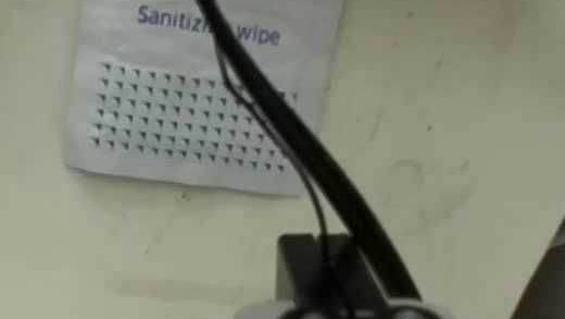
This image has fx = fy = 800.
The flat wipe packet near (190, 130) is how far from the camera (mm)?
199

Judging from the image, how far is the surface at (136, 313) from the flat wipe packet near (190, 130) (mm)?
51

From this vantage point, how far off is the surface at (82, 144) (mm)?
194

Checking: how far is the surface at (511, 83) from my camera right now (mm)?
220

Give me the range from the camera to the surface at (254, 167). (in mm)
206

